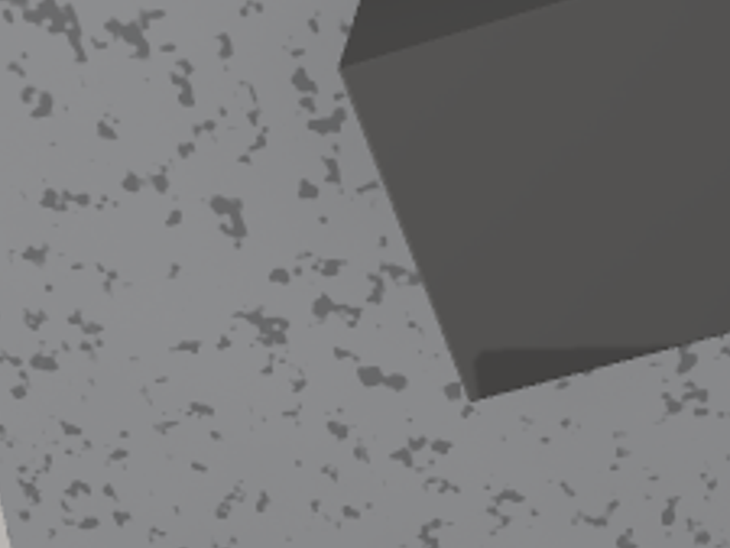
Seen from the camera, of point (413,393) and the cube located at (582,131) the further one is point (413,393).
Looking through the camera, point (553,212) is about 0.153 metres away.
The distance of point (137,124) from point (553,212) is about 0.070 metres.
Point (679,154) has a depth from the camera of 0.149 metres.
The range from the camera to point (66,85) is 0.198 metres.
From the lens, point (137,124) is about 0.199 metres away.
